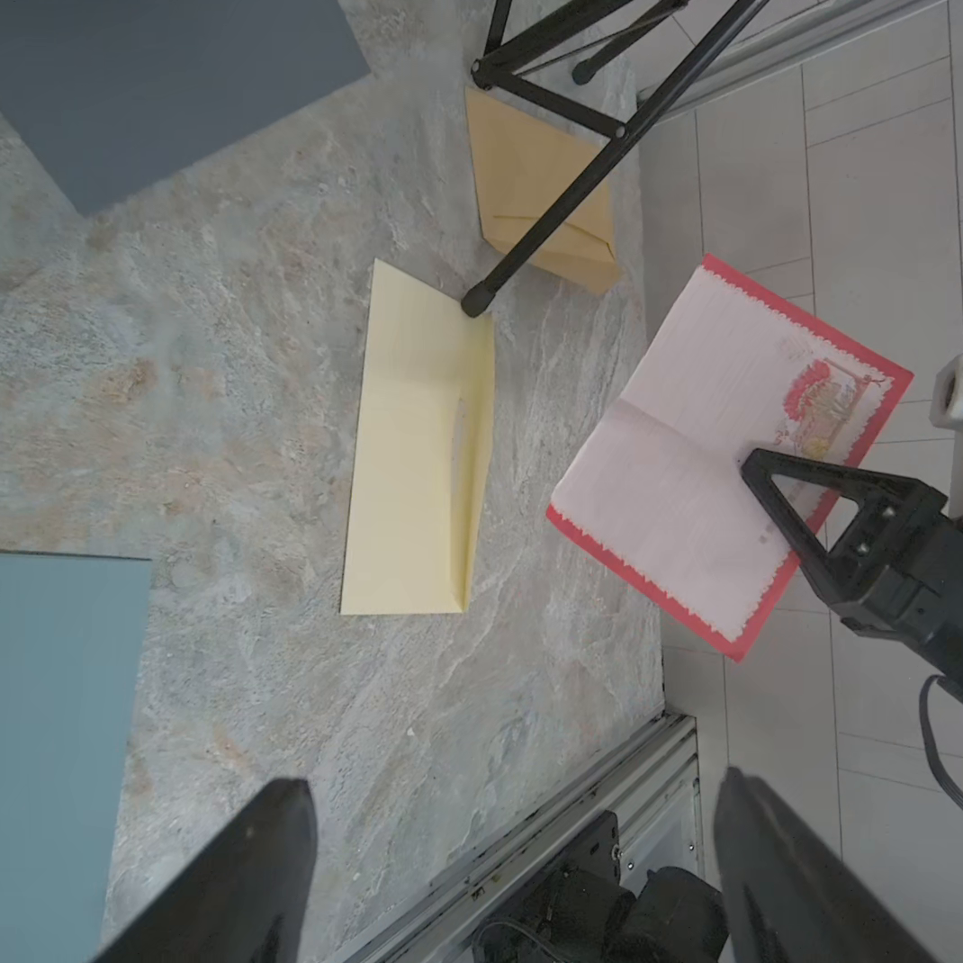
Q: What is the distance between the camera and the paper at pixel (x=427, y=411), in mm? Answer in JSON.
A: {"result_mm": 430}
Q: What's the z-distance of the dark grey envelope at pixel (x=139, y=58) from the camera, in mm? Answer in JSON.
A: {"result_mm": 294}
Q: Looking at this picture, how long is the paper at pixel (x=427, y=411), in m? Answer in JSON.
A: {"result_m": 0.216}
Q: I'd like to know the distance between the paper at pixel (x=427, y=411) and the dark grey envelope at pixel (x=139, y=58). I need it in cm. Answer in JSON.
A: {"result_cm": 23.7}
